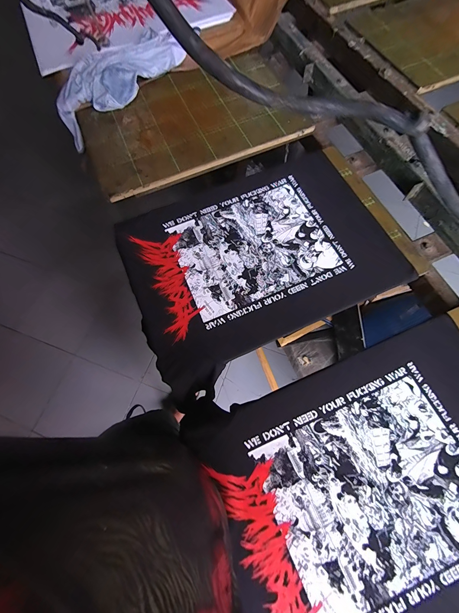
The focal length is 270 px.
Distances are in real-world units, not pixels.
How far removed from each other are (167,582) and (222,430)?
24.6cm

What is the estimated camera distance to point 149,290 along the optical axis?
57.6cm

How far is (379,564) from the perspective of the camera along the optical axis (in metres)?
0.40

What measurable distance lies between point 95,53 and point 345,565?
4.295 feet

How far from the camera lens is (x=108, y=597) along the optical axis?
19.6cm

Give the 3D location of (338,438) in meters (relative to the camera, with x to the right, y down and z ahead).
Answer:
(0.184, 0.223, 0.459)

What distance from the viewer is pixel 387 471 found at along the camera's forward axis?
43.9 cm

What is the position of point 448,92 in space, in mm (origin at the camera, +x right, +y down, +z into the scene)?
(616, -600, 756)

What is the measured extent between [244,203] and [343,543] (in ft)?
2.15

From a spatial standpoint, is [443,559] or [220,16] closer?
[443,559]

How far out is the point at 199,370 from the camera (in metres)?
0.51

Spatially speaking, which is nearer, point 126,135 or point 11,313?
point 126,135

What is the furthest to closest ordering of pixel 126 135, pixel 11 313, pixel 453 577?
pixel 11 313 → pixel 126 135 → pixel 453 577

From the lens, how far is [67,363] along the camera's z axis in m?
1.45

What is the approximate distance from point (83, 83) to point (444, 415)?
3.813 ft

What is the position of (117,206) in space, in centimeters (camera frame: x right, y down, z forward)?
(-65.2, -58.6, 156.4)

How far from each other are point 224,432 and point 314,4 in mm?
1252

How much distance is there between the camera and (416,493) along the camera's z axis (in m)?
0.43

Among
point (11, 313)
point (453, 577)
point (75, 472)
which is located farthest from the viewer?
point (11, 313)

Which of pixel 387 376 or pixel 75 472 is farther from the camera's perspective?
pixel 387 376

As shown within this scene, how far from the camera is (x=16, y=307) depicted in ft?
4.92

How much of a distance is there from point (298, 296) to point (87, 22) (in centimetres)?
114.1

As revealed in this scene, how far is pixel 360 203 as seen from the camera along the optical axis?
627 millimetres
